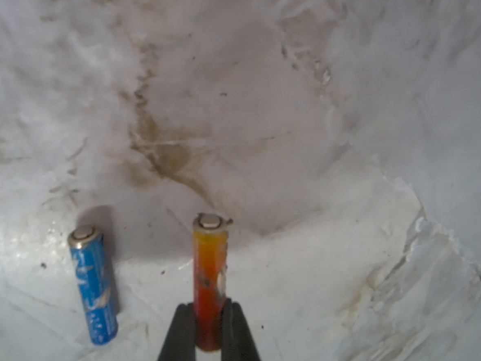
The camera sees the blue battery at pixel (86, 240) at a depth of 89 mm.
